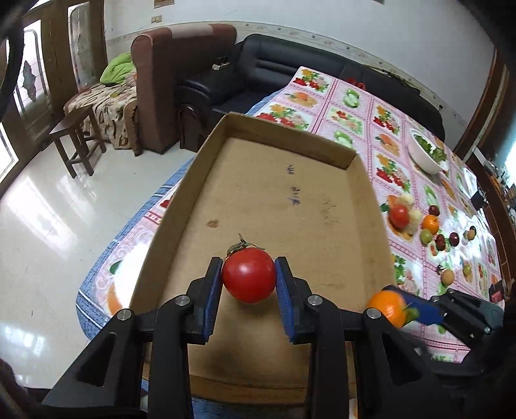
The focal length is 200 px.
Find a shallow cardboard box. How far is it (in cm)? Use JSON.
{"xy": [284, 200], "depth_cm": 22.2}
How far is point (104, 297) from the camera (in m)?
0.133
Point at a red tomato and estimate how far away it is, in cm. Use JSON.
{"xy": [249, 279], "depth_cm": 10.2}
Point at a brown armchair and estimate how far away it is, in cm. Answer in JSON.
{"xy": [160, 86], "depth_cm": 96.6}
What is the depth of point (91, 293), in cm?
13.3
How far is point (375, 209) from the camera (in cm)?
20.0
